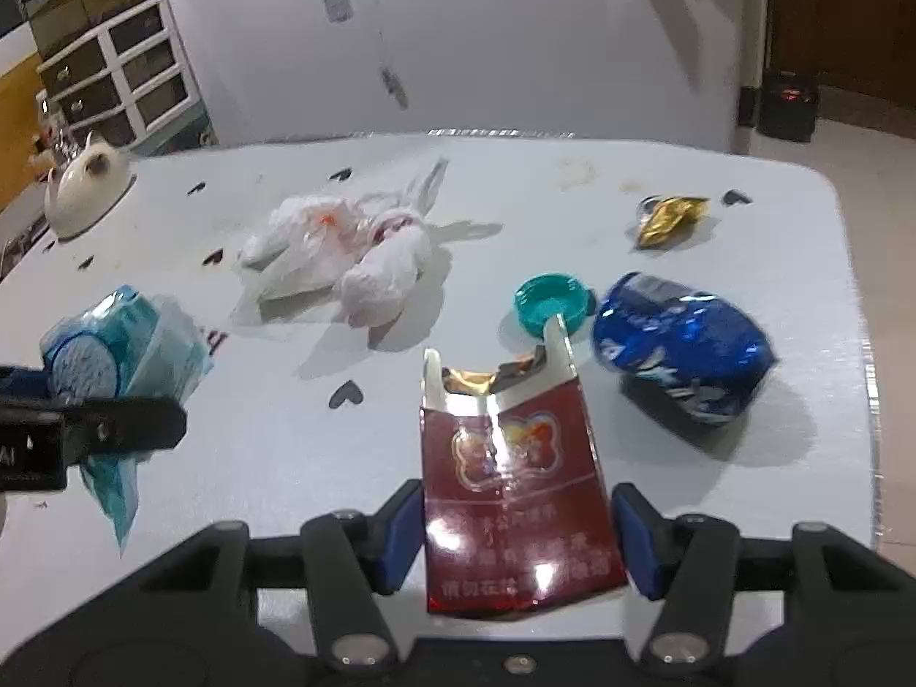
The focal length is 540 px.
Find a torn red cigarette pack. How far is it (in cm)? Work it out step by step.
Pixel: (512, 473)
Opposite edges: (423, 491), (595, 452)
Size in the image = √((595 - 423)² + (491 - 452)²) = 176 px
Real size ≈ 4.3 cm
Distance = focal length × real size / size in the image = 540 × 4.3 / 176 = 13.2 cm
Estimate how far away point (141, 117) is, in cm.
86.1
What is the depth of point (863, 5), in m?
1.849
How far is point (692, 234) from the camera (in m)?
0.422
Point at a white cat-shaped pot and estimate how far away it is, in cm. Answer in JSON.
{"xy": [85, 191], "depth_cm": 61.4}
